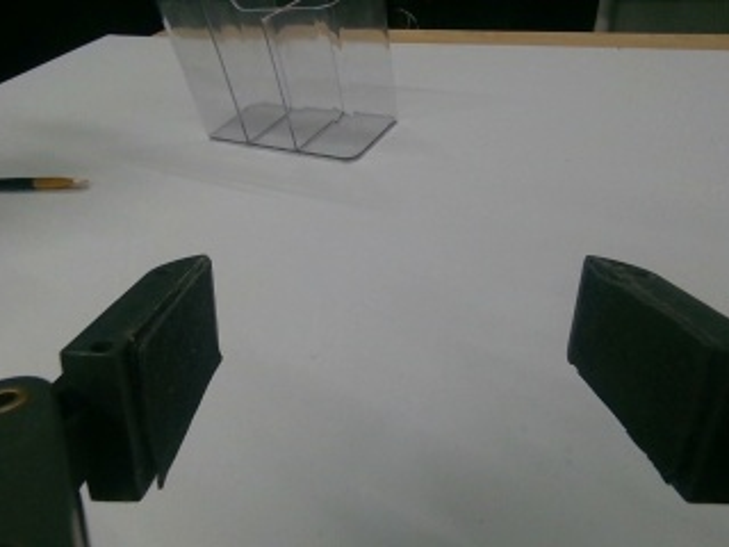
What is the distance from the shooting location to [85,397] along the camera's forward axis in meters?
0.065

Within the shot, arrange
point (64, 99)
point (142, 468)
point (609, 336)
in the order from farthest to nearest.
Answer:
point (64, 99)
point (609, 336)
point (142, 468)

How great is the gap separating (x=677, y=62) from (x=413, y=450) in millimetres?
322

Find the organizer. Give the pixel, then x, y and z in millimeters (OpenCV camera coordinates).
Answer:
(288, 78), at (-42, -108, 274)

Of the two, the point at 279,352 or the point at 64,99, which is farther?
the point at 64,99

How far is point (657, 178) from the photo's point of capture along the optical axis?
0.784 feet

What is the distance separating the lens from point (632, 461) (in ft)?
0.471

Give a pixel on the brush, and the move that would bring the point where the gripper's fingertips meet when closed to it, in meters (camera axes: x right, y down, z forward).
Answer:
[3, 181], offset (-0.258, -0.071, 0.224)

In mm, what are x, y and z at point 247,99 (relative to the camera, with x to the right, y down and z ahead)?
(-72, -107, 302)

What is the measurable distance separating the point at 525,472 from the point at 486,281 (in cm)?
8.2

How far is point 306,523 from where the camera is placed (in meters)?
0.144

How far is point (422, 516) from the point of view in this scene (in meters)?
0.141

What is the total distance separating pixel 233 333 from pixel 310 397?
0.161 feet

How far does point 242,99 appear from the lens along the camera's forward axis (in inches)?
11.95

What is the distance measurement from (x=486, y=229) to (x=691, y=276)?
0.082 m

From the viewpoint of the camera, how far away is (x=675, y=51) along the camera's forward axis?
0.342 m

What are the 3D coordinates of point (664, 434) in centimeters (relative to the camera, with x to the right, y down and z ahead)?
(4.7, 2.5, 7.8)

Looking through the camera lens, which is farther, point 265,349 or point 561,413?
point 265,349

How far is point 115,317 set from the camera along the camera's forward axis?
7.2 centimetres
